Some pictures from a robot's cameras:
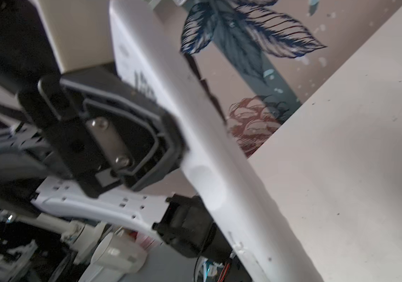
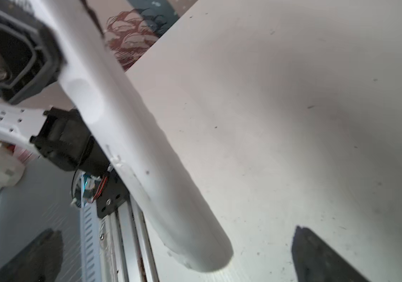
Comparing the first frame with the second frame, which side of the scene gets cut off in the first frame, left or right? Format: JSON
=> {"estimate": "right"}
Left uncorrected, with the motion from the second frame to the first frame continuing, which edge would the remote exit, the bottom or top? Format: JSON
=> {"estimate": "bottom"}
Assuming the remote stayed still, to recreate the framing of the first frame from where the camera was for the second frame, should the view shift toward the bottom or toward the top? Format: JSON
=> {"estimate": "toward the top"}
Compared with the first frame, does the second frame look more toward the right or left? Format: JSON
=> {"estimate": "right"}
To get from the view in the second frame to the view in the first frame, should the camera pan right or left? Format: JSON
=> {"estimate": "left"}
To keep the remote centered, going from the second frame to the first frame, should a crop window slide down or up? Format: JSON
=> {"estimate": "down"}
